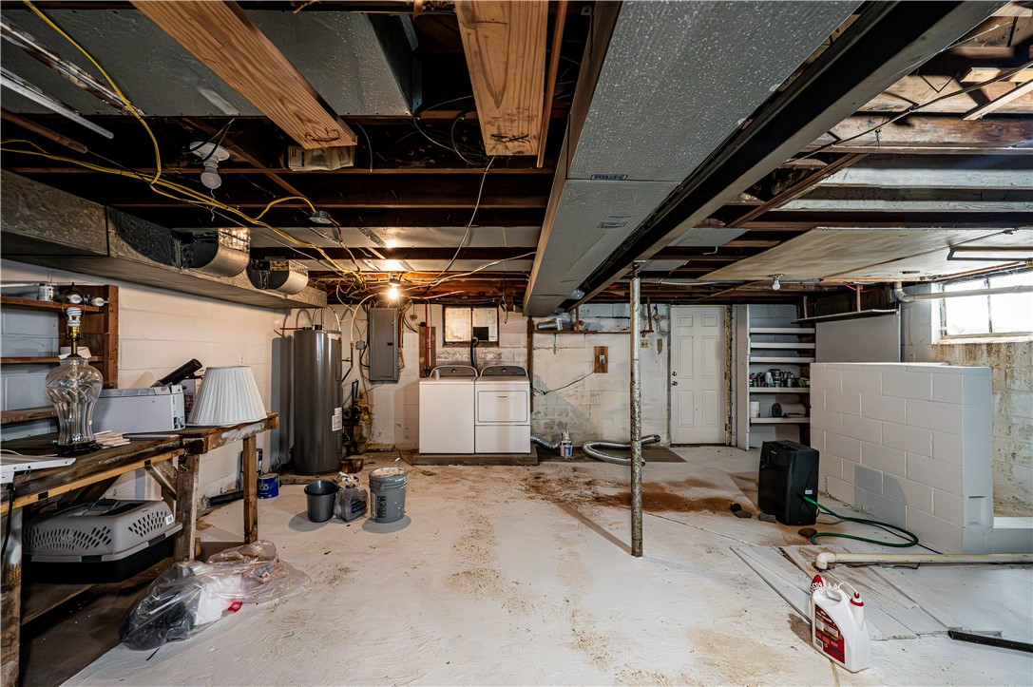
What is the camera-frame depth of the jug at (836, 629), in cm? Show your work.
Edges: (842, 583), (849, 671)
True span across the view ≈ 40.4 cm
Span in the image = √((849 - 842)² + (671 - 583)²) = 88 px
Focal length ≈ 400 px
Distance from the camera = focal length · true span / span in the image = 400 · 40.4 / 88 = 183.6 cm
